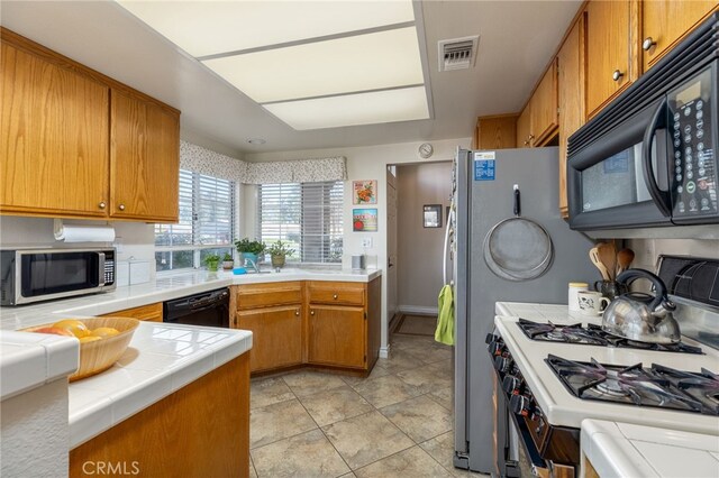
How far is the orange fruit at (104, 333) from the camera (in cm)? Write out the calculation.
Edge pixels: (92, 332), (119, 332)
Real size ≈ 6.9 cm
Size in pixels = 119 - 92 = 27 px
Focal length ≈ 330 px
Depth = focal length × real size / size in pixels = 330 × 6.9 / 27 = 84.3 cm
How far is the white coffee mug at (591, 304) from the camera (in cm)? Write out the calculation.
Edge pixels: (577, 301), (610, 301)
Real size ≈ 14.5 cm
Size in pixels = 610 - 577 = 33 px
Depth = focal length × real size / size in pixels = 330 × 14.5 / 33 = 145.0 cm
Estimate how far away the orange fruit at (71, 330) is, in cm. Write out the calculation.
Edge pixels: (55, 322), (89, 335)
Real size ≈ 9.0 cm
Size in pixels = √((89 - 55)² + (335 - 322)²) = 36 px
Depth = focal length × real size / size in pixels = 330 × 9.0 / 36 = 82.5 cm
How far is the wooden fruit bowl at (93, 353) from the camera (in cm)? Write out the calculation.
Edge pixels: (25, 330), (139, 322)
Real size ≈ 25.4 cm
Size in pixels = √((139 - 25)² + (330 - 322)²) = 114 px
Depth = focal length × real size / size in pixels = 330 × 25.4 / 114 = 73.5 cm
